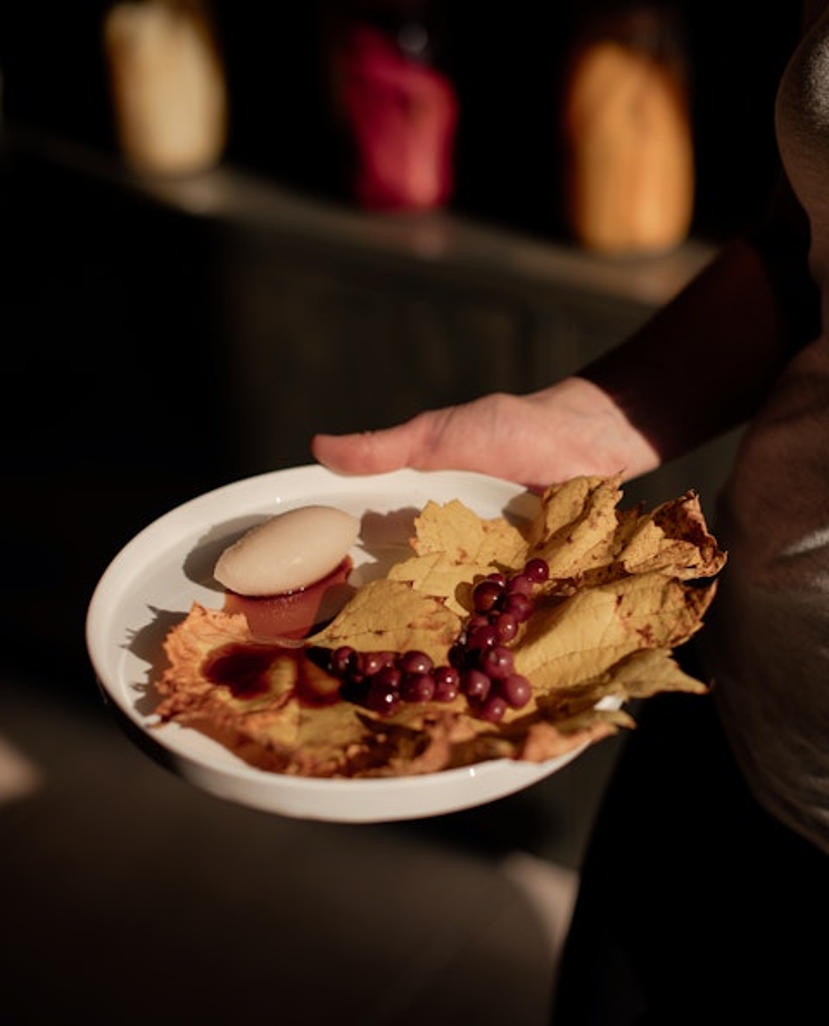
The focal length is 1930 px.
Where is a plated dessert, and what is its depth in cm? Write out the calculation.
Location: (441, 633)
Edges: (151, 690), (715, 586)
Apparent size = sqrt((715 - 151)^2 + (690 - 586)^2) = 574 px
Physical size ≈ 22.1 cm
Distance = focal length * physical size / apparent size = 1930 * 22.1 / 574 = 74.3 cm
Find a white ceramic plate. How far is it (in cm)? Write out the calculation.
Location: (187, 581)
Edges: (104, 574), (581, 750)
Apparent size = sqrt((581 - 104)^2 + (750 - 574)^2) = 508 px
Physical size ≈ 20.7 cm
Distance = focal length * physical size / apparent size = 1930 * 20.7 / 508 = 78.6 cm
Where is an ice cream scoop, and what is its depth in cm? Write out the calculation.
Location: (287, 551)
Edges: (216, 579), (358, 522)
Apparent size = sqrt((358 - 216)^2 + (579 - 522)^2) = 153 px
Physical size ≈ 6.3 cm
Distance = focal length * physical size / apparent size = 1930 * 6.3 / 153 = 79.5 cm
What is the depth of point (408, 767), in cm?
67.4
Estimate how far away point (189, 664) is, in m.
0.729
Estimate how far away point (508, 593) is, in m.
0.769
